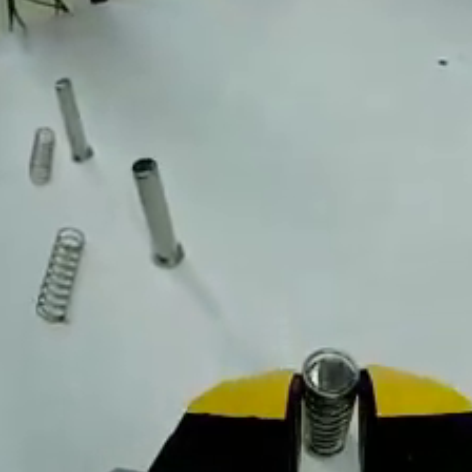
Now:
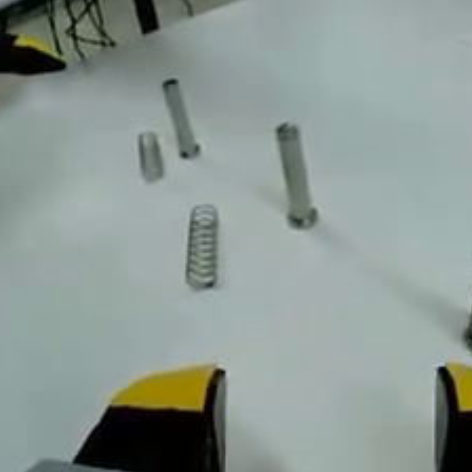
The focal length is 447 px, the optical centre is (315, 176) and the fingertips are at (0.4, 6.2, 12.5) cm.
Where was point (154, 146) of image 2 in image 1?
[50, 144]
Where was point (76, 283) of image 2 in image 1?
out of view
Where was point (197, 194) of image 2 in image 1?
[75, 209]
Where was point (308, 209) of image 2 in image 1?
[173, 247]
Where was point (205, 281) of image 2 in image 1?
[56, 314]
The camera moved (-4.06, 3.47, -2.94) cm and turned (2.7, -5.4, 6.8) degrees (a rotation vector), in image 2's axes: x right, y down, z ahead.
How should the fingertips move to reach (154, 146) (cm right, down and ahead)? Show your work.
Same point in image 1: (50, 144)
Lens distortion: too large to triangulate
Depth by eye ≈ 32.2 cm
Right of the camera ≈ -12.1 cm
Down from the camera ≈ -2.3 cm
Offset = (right, down, depth) − fingertips = (-12.1, -2.3, 32.2) − (0.4, 6.2, 12.5) = (-12.5, -8.5, 19.7) cm
Is that point where the fingertips would close? no
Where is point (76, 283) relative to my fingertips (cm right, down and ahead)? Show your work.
Same point in image 1: out of view, so can't triangulate
Depth by eye ≈ 22.4 cm
Right of the camera ≈ -13.6 cm
Down from the camera ≈ 6.1 cm
Offset = (right, down, depth) − fingertips = (-13.6, 6.1, 22.4) − (0.4, 6.2, 12.5) = (-14.0, -0.1, 9.9) cm
Is that point where the fingertips would close? no
